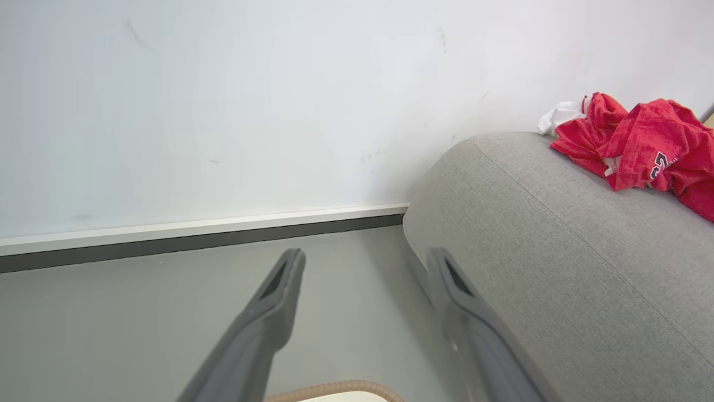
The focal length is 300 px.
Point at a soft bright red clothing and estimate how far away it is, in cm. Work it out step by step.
Position in the image: (661, 144)
Edges: (652, 187), (681, 105)
Apparent span = √((681 − 652)² + (187 − 105)²) = 87 px
Real span ≈ 11.2 cm
Depth = focal length × real span ÷ apparent span = 300 × 11.2 ÷ 87 = 38.6 cm
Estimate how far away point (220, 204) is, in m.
0.559
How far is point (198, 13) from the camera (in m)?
0.356
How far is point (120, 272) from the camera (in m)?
0.532
